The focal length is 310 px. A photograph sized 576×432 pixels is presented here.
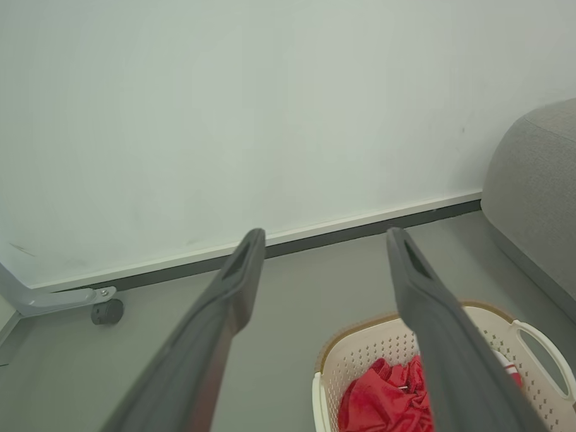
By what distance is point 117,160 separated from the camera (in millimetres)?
633

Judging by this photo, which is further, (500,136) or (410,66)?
(500,136)

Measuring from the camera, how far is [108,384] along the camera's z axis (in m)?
0.597

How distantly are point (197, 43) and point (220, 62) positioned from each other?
46 mm

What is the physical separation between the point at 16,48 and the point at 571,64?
1.076 m

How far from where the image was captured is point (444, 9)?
537 millimetres

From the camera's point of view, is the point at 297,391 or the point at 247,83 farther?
the point at 247,83

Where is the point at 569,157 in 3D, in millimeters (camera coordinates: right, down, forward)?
(438, -93, 417)

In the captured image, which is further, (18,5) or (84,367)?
(84,367)

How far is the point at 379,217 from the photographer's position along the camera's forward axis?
757mm

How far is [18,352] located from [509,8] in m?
1.252

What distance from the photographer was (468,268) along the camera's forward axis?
647 millimetres

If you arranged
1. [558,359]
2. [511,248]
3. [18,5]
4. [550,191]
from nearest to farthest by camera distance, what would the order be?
[558,359], [550,191], [18,5], [511,248]

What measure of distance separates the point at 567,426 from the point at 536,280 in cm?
29.3

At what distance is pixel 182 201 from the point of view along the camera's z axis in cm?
69.4

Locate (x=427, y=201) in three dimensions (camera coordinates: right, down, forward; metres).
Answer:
(0.362, -0.038, 0.753)

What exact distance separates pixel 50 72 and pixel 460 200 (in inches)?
35.31

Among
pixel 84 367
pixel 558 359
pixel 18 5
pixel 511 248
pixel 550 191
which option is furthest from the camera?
pixel 84 367

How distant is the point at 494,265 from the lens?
0.634m

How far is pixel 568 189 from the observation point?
0.413 meters

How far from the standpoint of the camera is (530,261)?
0.508 metres

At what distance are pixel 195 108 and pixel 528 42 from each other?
0.691m

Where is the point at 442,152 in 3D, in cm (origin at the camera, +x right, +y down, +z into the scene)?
(36.8, -15.1, 68.9)
